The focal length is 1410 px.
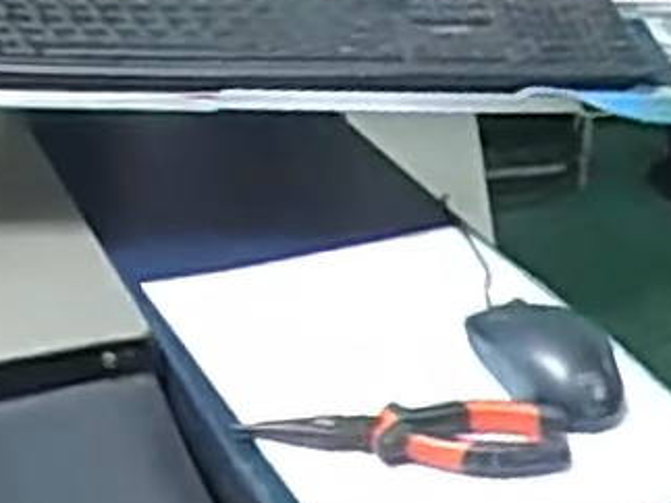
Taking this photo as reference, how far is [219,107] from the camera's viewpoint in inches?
32.54

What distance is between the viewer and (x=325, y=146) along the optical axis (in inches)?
33.82

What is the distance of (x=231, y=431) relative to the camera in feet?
2.234

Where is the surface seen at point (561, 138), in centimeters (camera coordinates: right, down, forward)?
(46.9, -23.5, 290.3)

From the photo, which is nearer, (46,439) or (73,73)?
(46,439)

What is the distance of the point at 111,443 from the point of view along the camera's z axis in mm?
724

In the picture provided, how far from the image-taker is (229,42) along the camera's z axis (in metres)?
0.842

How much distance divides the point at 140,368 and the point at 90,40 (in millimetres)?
232

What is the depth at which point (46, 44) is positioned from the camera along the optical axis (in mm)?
832

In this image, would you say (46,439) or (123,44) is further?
(123,44)

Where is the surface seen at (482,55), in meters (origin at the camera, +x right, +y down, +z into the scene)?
(0.091, -0.121, 0.867)

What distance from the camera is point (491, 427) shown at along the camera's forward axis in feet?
2.221

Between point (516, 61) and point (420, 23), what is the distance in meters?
0.065

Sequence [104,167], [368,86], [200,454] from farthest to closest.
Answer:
1. [104,167]
2. [368,86]
3. [200,454]

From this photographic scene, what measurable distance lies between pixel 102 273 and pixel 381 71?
0.199 metres

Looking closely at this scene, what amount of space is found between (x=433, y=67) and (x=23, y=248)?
0.264 metres

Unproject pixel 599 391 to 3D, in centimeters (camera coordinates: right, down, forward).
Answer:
(13.2, 7.0, 70.1)

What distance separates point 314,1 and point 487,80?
0.435 ft

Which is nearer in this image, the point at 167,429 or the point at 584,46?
the point at 167,429

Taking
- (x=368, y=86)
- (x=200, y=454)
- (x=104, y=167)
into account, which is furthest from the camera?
(x=104, y=167)

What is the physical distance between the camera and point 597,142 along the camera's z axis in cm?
288.4

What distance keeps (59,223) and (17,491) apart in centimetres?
22.4

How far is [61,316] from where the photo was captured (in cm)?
75.4
